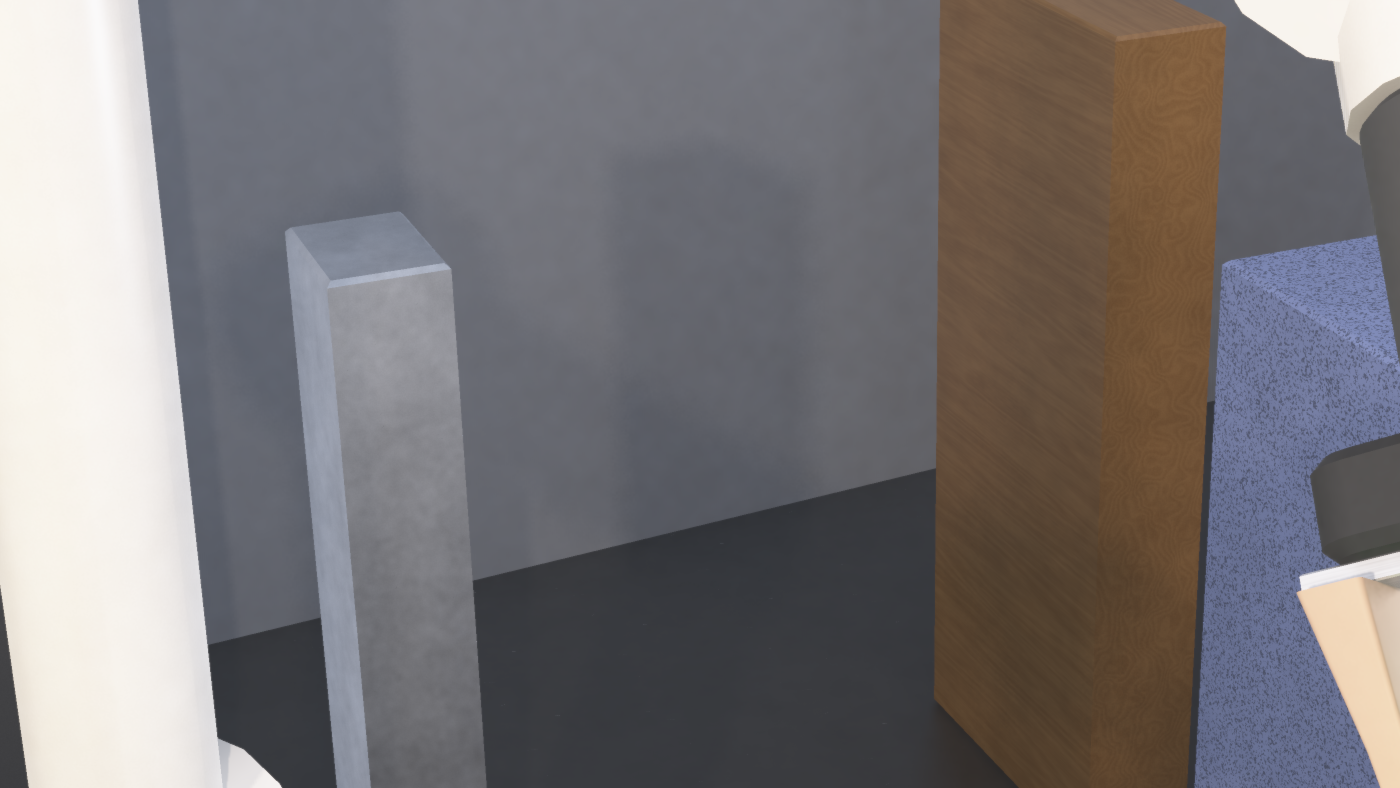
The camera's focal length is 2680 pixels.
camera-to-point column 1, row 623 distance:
222 centimetres.
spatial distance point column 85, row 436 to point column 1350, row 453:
43 centimetres.
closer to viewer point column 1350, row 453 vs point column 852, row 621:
Point column 1350, row 453.
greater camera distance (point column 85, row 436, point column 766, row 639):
Point column 766, row 639.
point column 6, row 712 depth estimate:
225 centimetres.
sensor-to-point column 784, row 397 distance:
376 centimetres.
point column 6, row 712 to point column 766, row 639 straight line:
138 centimetres.
